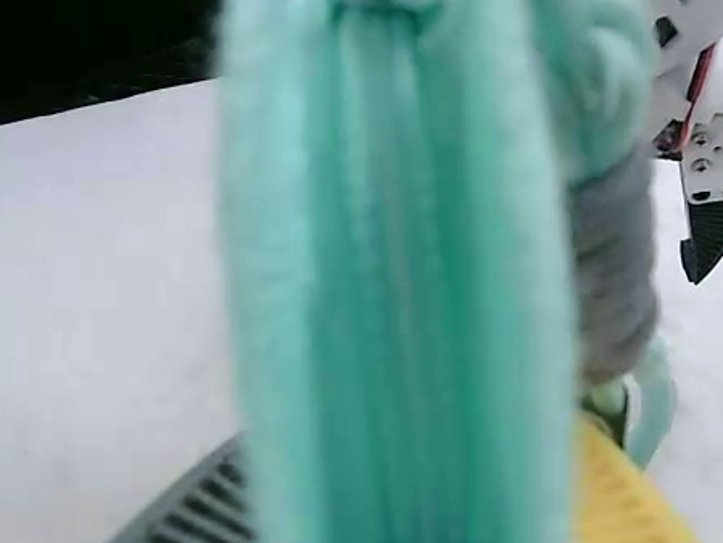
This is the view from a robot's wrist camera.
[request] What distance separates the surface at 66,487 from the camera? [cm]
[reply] 28.0 cm
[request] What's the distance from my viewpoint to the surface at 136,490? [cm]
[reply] 27.7 cm
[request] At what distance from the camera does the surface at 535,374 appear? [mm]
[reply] 115 mm
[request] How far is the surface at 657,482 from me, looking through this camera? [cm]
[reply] 26.8 cm
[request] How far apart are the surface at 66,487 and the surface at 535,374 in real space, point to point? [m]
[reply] 0.225 m
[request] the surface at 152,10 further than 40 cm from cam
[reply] Yes
